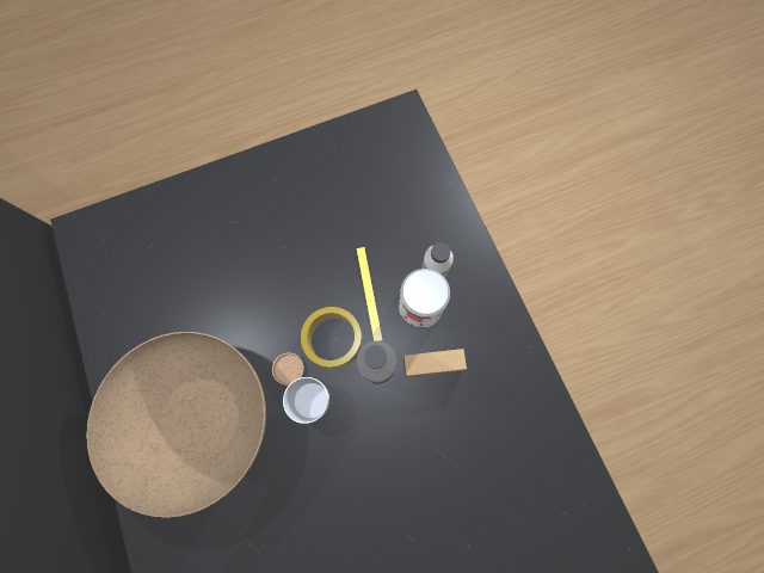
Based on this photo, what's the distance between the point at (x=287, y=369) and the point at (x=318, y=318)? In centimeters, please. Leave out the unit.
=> 10.3
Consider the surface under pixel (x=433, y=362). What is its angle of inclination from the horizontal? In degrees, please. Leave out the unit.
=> 0
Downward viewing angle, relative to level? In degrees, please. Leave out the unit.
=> 75
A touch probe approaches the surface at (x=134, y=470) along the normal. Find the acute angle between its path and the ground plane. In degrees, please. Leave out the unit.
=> 40
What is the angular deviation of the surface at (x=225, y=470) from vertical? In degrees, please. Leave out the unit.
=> 46
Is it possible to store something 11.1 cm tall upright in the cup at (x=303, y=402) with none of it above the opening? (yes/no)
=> No.
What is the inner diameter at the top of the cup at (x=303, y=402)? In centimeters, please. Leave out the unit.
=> 6.5
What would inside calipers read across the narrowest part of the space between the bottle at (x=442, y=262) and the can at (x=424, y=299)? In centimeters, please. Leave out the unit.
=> 1.2
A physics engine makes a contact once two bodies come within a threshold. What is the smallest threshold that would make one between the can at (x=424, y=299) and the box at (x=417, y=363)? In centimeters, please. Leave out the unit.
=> 4.6
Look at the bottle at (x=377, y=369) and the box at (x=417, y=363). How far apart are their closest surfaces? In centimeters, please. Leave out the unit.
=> 1.5
